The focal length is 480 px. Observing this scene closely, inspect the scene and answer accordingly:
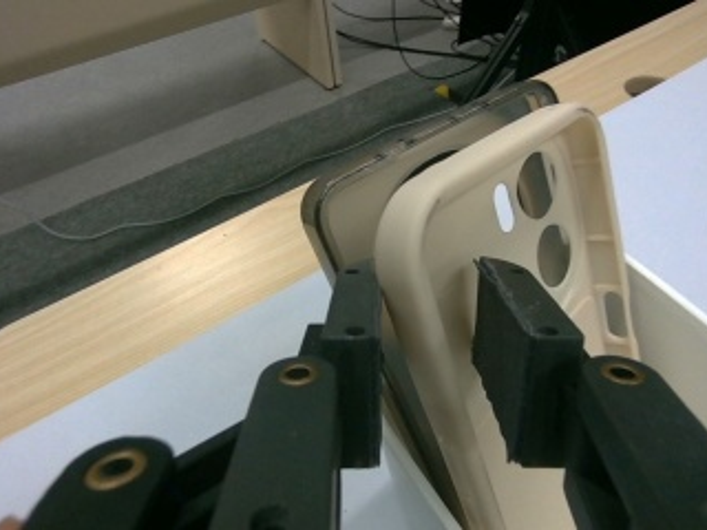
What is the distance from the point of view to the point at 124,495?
0.177 ft

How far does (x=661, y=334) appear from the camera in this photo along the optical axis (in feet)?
0.467

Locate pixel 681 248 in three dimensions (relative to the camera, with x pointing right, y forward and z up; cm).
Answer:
(19.5, 26.9, 1.0)

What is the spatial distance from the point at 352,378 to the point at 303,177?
1.386 metres

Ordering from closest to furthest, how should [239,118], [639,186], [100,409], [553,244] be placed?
[553,244]
[100,409]
[639,186]
[239,118]

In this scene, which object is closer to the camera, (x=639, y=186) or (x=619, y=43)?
(x=639, y=186)

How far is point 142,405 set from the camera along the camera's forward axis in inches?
9.70

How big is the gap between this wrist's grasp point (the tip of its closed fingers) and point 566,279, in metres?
0.051

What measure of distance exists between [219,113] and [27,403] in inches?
61.74

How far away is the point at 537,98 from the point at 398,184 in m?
0.047

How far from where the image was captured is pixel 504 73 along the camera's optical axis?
1.489 metres

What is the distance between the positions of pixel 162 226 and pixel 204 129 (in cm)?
45.5

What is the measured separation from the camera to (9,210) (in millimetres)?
1473

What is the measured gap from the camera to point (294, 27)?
1.708m

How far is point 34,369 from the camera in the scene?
29.3cm

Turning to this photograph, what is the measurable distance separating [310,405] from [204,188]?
4.791 ft

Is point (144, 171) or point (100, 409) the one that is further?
point (144, 171)

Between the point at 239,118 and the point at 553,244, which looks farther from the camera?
the point at 239,118

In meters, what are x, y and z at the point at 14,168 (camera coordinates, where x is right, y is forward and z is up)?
(-1.084, 1.618, 0.309)

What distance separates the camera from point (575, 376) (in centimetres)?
7.1

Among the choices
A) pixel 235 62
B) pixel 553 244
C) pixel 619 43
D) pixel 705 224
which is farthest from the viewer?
pixel 235 62

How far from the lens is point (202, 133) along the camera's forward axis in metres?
1.630

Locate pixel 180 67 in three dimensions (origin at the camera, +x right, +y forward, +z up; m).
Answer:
(-0.684, 1.958, 0.787)

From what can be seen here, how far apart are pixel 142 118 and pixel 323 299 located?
67.69 inches

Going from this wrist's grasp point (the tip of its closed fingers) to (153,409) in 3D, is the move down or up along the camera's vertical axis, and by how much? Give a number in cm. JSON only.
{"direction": "down", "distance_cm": 6.4}

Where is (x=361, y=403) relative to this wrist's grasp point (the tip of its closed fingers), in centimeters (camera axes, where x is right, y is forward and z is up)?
(-1.7, -3.7, -1.4)

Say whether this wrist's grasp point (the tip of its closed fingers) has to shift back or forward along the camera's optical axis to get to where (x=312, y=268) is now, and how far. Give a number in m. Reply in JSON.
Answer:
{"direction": "forward", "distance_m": 0.204}
